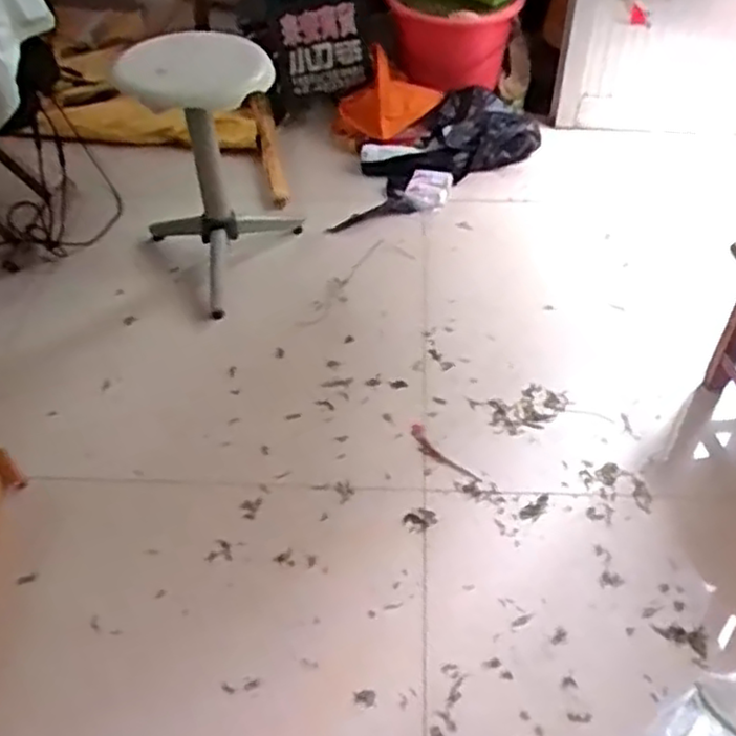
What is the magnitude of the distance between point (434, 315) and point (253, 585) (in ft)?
2.092

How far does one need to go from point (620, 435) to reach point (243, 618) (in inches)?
27.10

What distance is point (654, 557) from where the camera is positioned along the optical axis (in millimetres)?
1156

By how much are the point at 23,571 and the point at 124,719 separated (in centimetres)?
27.8

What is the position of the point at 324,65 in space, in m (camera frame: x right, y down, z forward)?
(-0.104, -0.721, 1.826)

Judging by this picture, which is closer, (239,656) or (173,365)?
(239,656)

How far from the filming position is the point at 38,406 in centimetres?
137.1

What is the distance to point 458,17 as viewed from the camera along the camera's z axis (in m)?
1.821

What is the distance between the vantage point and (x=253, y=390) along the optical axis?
1390 millimetres

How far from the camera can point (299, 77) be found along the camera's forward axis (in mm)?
1829

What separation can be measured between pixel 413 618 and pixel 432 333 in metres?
0.568

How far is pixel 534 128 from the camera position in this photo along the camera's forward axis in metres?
1.892

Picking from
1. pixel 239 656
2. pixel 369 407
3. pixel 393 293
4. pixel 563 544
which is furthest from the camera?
pixel 393 293

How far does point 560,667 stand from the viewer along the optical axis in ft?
3.429

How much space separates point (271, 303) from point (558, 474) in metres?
0.639

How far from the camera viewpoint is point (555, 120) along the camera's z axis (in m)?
1.961

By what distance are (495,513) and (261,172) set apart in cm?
113.8

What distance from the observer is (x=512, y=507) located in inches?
47.83

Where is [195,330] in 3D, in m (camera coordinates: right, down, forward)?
(-0.337, -0.073, 1.495)

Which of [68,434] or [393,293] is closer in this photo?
[68,434]

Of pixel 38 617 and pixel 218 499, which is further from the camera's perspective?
pixel 218 499

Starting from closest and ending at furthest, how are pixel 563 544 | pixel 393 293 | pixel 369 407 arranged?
1. pixel 563 544
2. pixel 369 407
3. pixel 393 293

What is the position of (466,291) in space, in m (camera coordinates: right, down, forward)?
(0.198, -0.153, 1.544)
